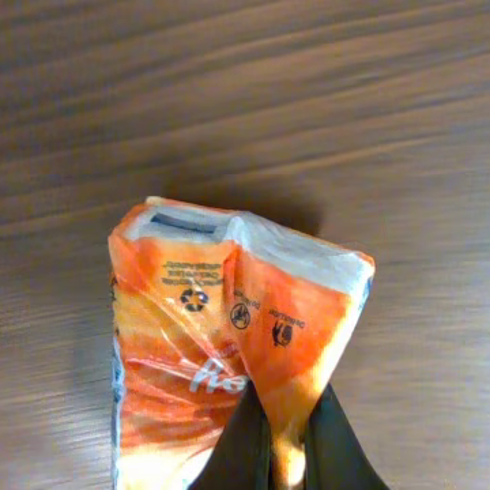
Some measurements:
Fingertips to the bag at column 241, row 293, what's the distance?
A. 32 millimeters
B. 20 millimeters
A.
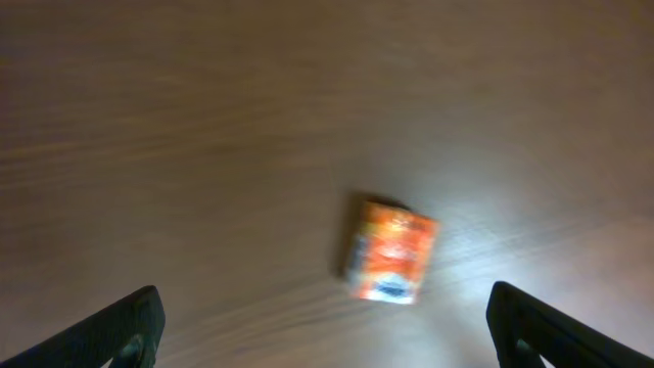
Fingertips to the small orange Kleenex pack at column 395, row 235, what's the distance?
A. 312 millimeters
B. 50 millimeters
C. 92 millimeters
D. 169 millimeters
D.
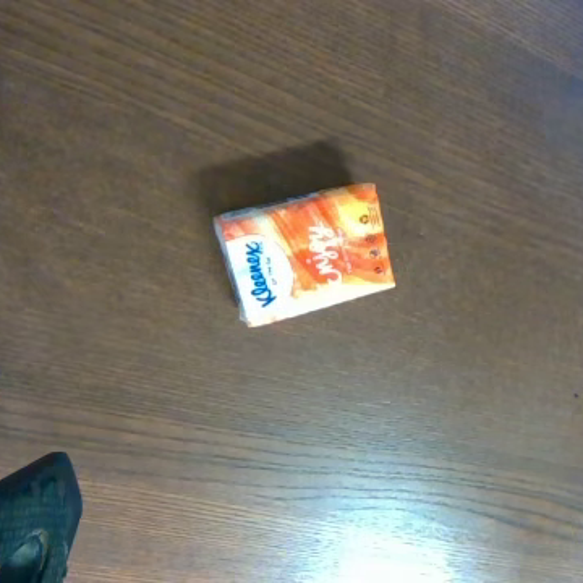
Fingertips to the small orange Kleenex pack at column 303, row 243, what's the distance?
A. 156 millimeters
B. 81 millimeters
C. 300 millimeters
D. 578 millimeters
A.
